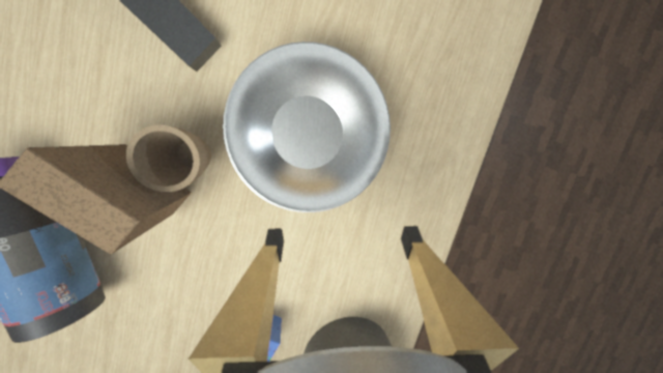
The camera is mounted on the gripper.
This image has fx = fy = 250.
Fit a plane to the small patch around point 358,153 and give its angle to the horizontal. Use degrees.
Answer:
39
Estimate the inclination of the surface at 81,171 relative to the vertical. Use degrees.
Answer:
0
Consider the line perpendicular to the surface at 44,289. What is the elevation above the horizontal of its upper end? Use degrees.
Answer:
52
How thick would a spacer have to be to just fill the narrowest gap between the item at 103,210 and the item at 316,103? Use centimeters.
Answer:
5.6
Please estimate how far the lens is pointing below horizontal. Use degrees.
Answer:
76
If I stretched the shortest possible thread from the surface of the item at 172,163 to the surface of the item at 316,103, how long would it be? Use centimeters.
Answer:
1.7
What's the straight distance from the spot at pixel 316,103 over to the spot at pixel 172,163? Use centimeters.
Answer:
14.0
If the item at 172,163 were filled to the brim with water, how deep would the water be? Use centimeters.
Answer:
5.4
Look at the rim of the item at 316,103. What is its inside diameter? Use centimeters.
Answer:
13.5
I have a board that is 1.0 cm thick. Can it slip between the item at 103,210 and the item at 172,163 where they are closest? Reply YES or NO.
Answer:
NO
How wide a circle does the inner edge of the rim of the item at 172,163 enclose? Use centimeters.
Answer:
4.0
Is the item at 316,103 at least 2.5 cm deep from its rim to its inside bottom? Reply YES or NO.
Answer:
YES
